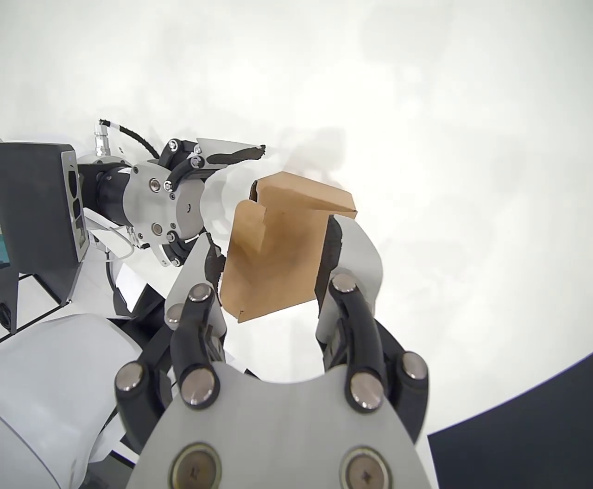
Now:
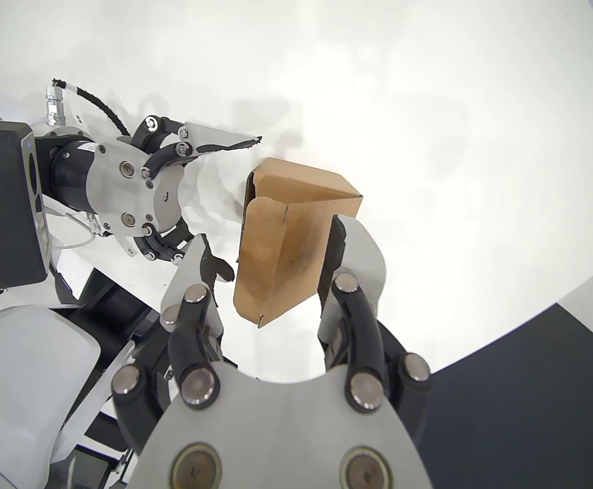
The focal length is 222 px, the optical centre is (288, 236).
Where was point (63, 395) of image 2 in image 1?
[107, 397]
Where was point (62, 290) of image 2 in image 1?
[118, 303]
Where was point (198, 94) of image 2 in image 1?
[222, 123]
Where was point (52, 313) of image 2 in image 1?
[107, 322]
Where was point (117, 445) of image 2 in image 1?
hidden
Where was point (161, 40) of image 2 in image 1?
[189, 80]
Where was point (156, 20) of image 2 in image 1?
[184, 63]
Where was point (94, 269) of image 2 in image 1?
[147, 285]
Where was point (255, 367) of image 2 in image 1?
hidden
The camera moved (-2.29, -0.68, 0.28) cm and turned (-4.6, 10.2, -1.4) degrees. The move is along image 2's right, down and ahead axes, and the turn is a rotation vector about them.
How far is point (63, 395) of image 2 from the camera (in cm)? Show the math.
Match in image 1: (107, 397)
Lens distortion: too large to triangulate
Depth ≈ 27.3 cm
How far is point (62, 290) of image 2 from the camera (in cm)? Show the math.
Match in image 1: (118, 303)
Lens distortion: too large to triangulate
Depth ≈ 76.1 cm
